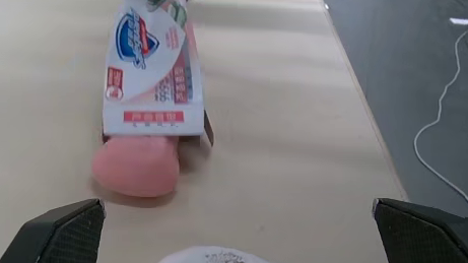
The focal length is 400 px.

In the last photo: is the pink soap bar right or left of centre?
left
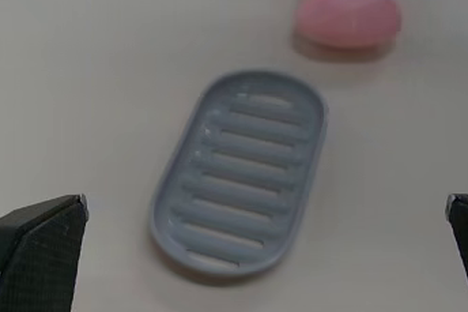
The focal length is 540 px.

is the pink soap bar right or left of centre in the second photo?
right
